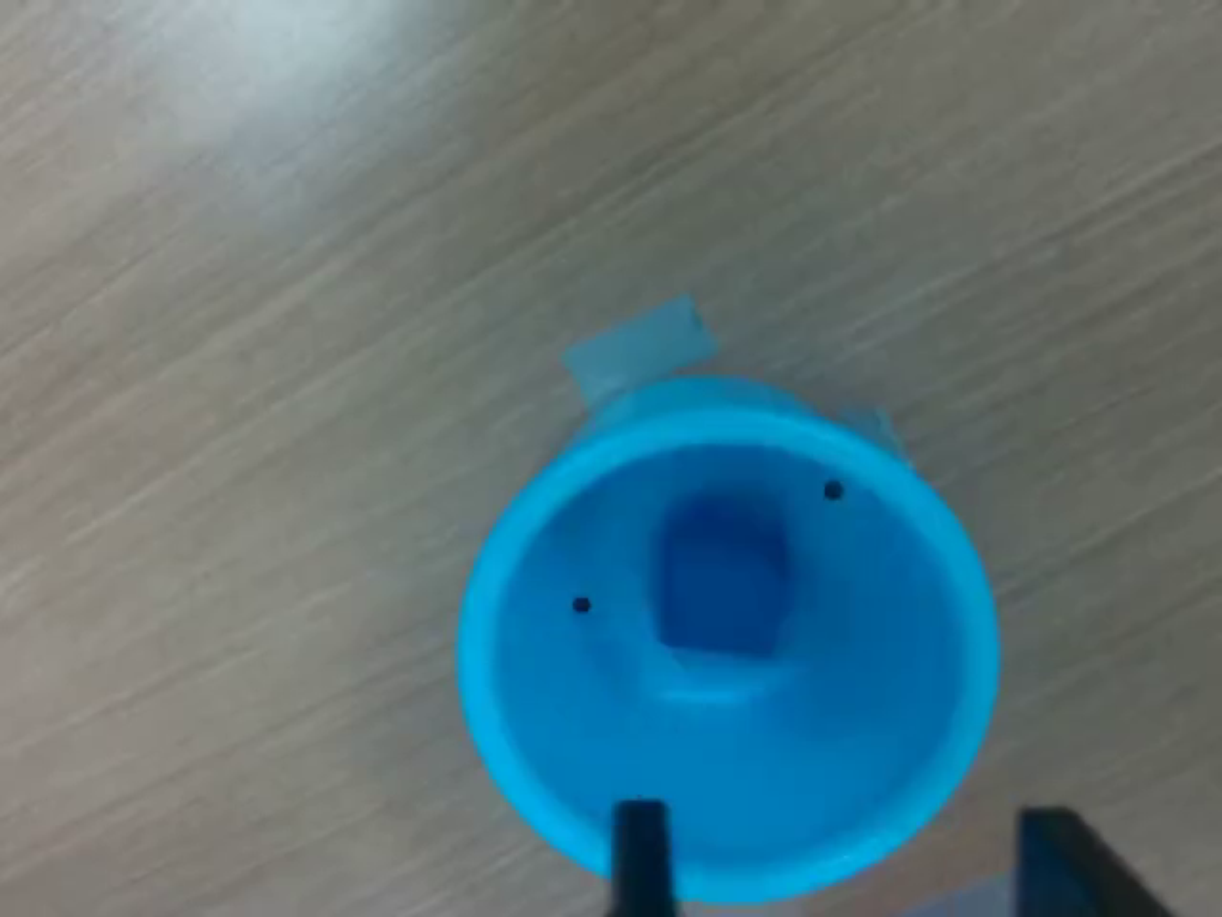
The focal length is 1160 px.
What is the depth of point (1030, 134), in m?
0.26
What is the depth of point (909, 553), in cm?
23.1
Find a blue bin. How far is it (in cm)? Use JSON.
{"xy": [829, 705], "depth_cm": 27.0}
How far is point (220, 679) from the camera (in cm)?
30.2
